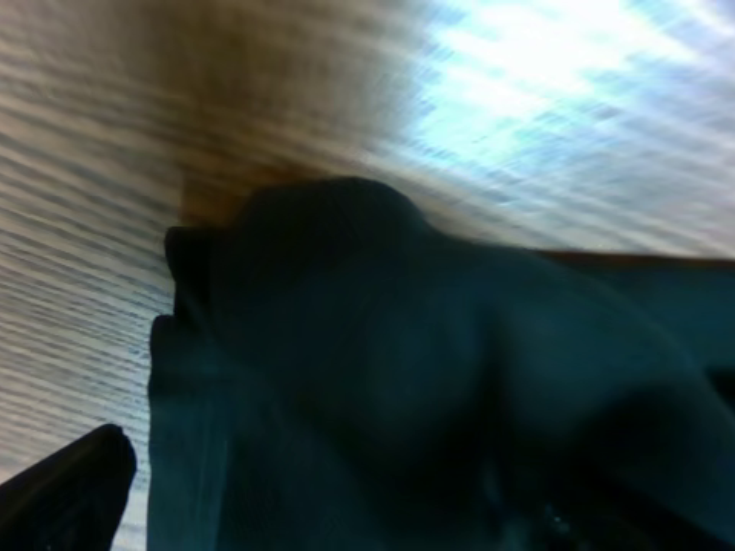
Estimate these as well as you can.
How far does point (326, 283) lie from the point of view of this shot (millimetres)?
Looks like 105 mm.
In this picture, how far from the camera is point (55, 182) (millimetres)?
About 99 mm from the camera.
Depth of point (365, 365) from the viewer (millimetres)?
Its depth is about 109 mm.
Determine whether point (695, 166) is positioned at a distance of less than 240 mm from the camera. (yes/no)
yes
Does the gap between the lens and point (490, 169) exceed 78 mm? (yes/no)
yes
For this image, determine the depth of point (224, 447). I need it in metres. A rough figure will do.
About 0.12 m.
